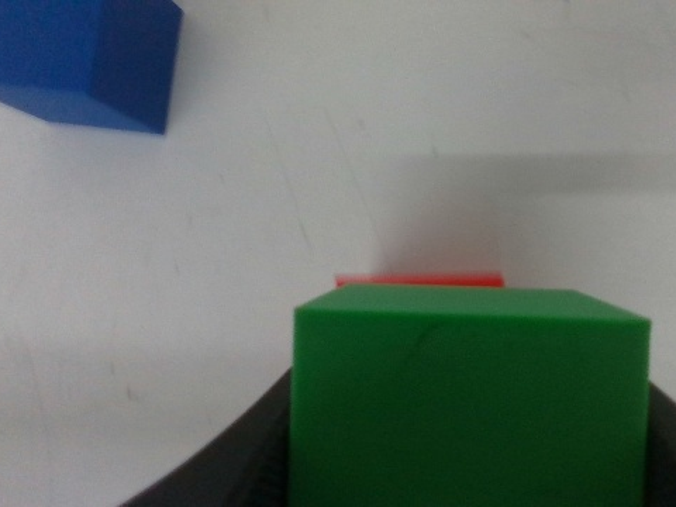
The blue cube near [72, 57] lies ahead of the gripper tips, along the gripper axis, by 10.3 centimetres.
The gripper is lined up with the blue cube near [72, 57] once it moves 11.3 centimetres left and 6.1 centimetres up.
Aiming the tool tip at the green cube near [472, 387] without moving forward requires 0.2 centimetres right and 2.1 centimetres up.
